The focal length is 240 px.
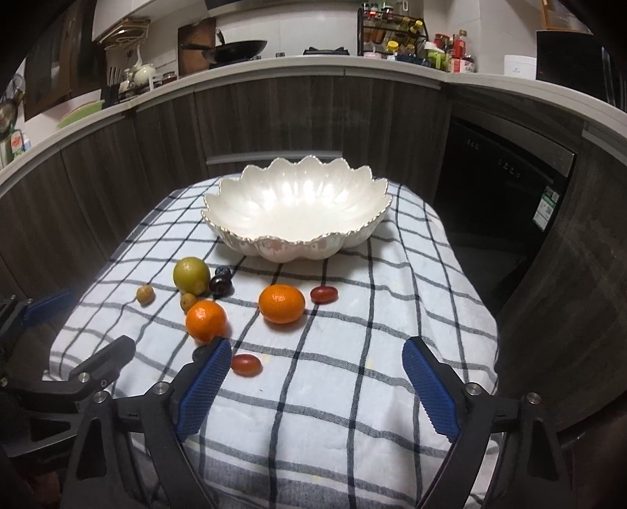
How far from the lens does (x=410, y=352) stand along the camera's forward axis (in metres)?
0.10

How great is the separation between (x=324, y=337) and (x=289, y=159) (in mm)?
817

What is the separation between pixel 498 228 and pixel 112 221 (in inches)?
54.33

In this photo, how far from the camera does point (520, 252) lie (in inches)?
15.66

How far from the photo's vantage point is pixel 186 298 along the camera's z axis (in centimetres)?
24.4

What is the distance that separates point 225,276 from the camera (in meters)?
0.27

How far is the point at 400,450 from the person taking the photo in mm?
137

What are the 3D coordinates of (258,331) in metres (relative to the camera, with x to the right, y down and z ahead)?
(-0.060, 0.063, 0.238)

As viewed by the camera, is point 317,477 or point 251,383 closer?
point 317,477

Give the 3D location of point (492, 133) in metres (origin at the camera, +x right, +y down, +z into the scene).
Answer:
(0.457, -0.356, 0.431)

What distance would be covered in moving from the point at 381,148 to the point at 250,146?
0.51m

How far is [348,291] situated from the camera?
277 mm

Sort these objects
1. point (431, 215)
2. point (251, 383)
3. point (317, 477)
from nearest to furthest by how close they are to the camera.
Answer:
point (317, 477) < point (251, 383) < point (431, 215)

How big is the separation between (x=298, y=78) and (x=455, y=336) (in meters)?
0.89

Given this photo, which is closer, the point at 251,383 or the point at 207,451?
the point at 207,451

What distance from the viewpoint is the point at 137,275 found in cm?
29.7

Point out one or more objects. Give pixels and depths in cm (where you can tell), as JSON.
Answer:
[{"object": "wok", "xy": [239, 48]}, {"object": "dark appliance", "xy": [505, 188], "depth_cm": 43.0}, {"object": "white scalloped bowl", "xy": [298, 212], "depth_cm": 40.1}, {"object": "green round fruit", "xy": [192, 275], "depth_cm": 25.1}, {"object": "curved grey counter", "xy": [314, 63], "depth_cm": 59.4}, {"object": "checked cloth", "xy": [353, 371], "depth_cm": 20.4}]

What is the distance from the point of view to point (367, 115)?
0.73 metres
